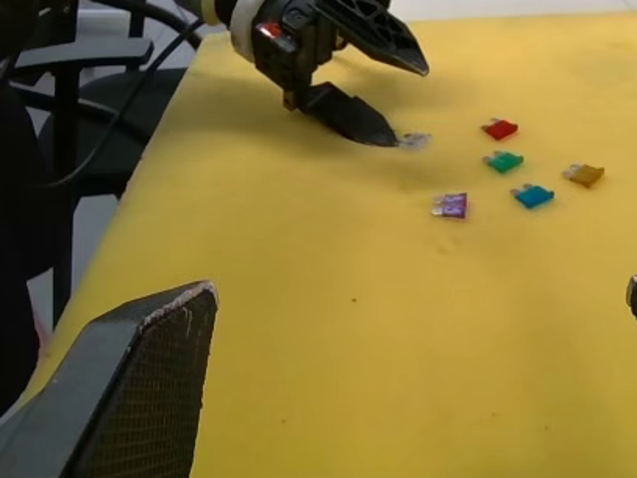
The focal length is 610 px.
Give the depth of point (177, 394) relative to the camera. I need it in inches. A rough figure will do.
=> Around 3 inches.
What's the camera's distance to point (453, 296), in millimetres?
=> Around 301 millimetres.
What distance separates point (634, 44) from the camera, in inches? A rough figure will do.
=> Around 20 inches.
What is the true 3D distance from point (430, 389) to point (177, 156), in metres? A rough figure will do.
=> Around 0.25 metres.
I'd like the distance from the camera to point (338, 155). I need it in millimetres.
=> Around 408 millimetres.
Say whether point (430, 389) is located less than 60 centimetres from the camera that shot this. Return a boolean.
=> True
